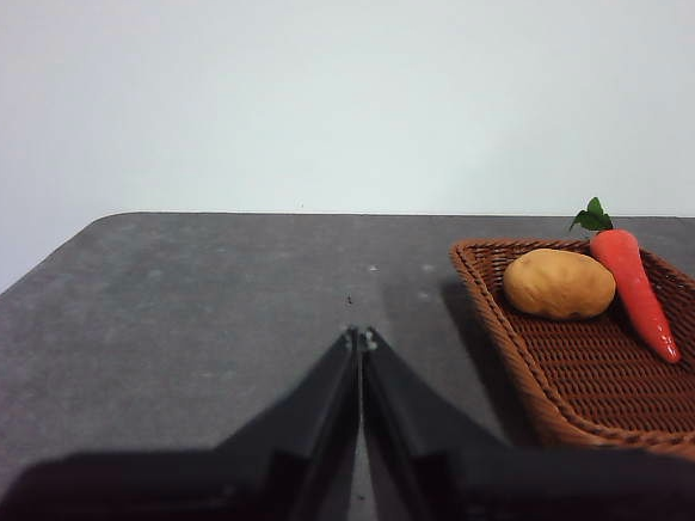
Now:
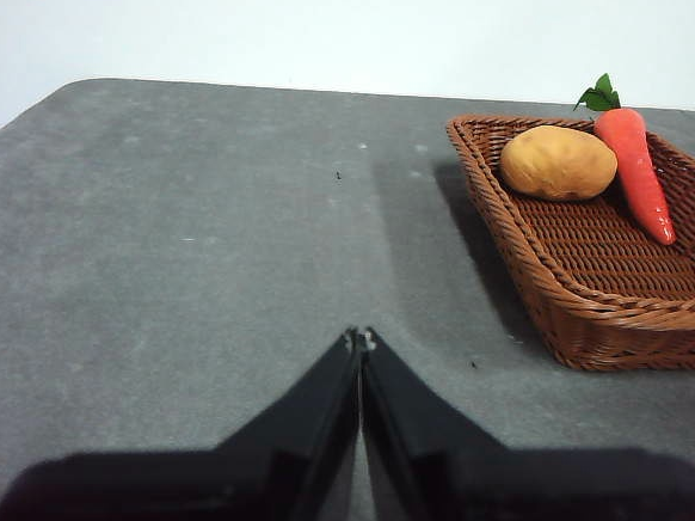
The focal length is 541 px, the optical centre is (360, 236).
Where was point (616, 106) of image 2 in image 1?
[609, 228]
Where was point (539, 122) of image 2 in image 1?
[537, 244]
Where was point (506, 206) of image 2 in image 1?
[510, 335]
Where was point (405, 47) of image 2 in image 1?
[408, 172]
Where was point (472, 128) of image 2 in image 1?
[474, 252]
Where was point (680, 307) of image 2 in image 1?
[682, 439]
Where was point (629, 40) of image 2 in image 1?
[618, 156]
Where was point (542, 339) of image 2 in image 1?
hidden
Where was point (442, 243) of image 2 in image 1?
[452, 368]
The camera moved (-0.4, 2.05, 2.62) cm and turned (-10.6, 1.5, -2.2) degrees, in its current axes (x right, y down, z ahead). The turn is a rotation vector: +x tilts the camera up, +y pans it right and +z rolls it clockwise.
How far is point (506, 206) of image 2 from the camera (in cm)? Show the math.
In image 1: (510, 335)
Lens distortion: small
With the camera's turn undone = (510, 335) rotated by (10.6, -1.5, 2.2) degrees = (490, 239)
Shift in y = 239 − 206 = 33 px
Pixels from centre = 239 − 236 = 3 px
Depth = (focal length × move down − pixels from centre × move ahead) / shift = (541 × 2.05 − 3 × 2.62) / 33 = (1109.05 − 7.86) / 33 = 1101.19 / 33 = 33.4 cm
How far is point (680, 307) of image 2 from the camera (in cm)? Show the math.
In image 1: (682, 439)
Lens distortion: small
With the camera's turn undone = (682, 439) rotated by (10.6, -1.5, 2.2) degrees = (642, 340)
Shift in x = 642 − 680 = -38 px
Pixels from centre = 642 − 360 = 282 px
Depth = (focal length × move right − pixels from centre × move ahead) / shift = (541 × (-0.4) − 282 × 2.62) / (-38) = (-216.4 − 738.84) / (-38) = -955.24 / (-38) = 25.1 cm
